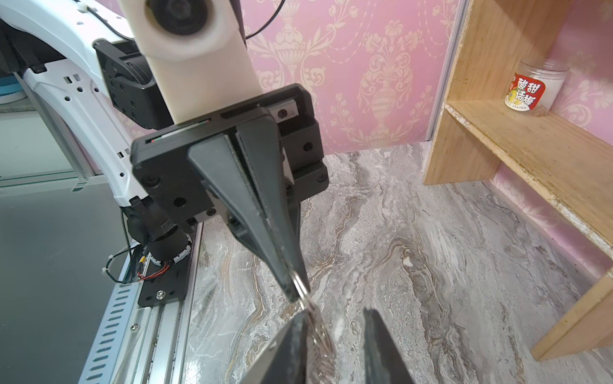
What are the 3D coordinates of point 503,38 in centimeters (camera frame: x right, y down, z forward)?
(37.9, -27.6, 45.8)

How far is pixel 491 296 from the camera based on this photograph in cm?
45.1

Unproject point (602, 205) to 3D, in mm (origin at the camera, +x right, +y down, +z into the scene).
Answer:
(371, 16, 298)

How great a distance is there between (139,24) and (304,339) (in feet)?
0.360

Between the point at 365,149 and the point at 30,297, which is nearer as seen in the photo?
the point at 30,297

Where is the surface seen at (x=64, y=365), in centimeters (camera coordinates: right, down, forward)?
(-33.3, 22.3, 43.2)

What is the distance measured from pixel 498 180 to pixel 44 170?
1.195 metres

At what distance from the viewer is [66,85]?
1.216ft

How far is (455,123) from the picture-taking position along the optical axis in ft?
1.862

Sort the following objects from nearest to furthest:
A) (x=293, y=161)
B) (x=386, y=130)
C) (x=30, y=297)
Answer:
(x=293, y=161) → (x=30, y=297) → (x=386, y=130)

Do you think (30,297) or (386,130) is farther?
(386,130)

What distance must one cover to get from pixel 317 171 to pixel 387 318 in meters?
0.353

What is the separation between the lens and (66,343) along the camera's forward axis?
45.4 cm

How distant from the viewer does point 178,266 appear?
20.76 inches

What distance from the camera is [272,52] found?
66.6cm

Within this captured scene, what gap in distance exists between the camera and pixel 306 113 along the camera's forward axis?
0.170m

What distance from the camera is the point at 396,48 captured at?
702 millimetres

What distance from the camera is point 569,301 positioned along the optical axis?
1.422 feet

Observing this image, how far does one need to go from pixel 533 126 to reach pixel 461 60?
0.577 ft

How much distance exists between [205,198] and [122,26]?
23.4 centimetres

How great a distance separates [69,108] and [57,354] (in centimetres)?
32.8

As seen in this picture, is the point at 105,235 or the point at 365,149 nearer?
the point at 105,235

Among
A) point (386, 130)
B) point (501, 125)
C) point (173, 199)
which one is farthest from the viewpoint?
point (386, 130)
